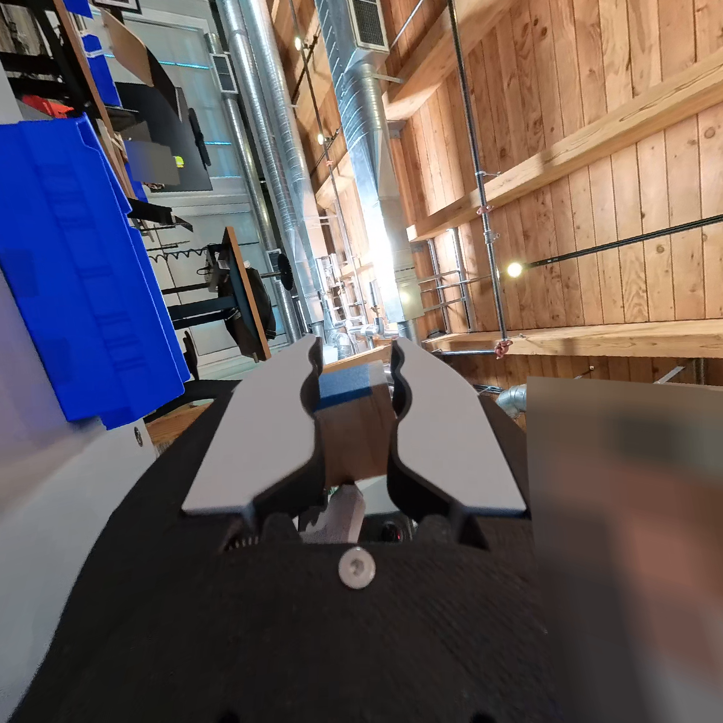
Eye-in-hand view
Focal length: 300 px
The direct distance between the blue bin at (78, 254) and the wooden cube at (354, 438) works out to 1.1 feet.
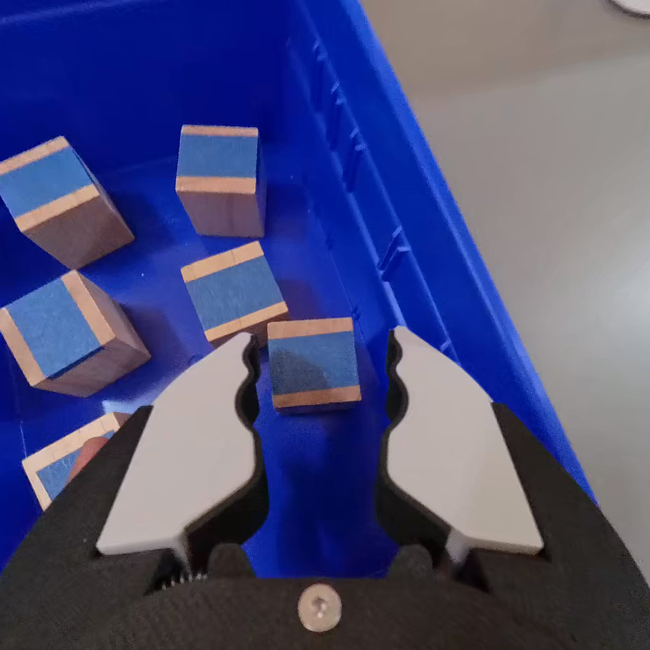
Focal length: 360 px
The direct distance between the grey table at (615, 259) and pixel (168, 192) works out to 0.9 feet.
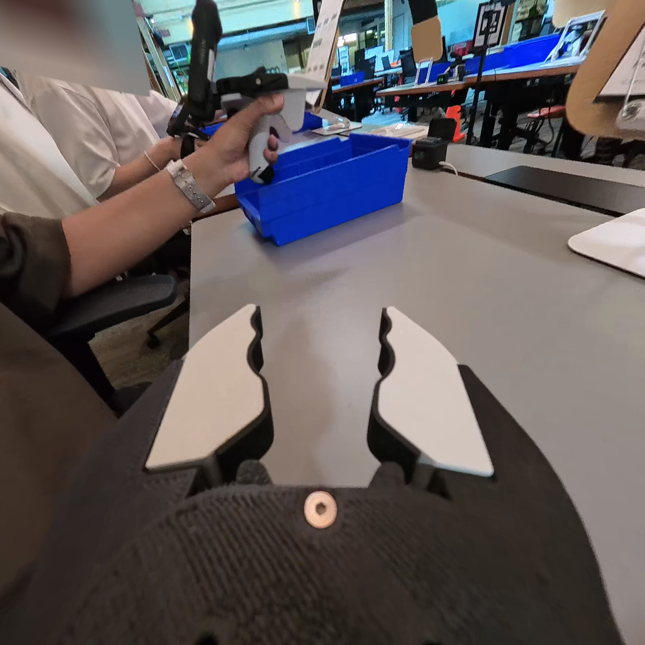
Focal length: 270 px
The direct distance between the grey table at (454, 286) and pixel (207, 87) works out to 1.3 feet.
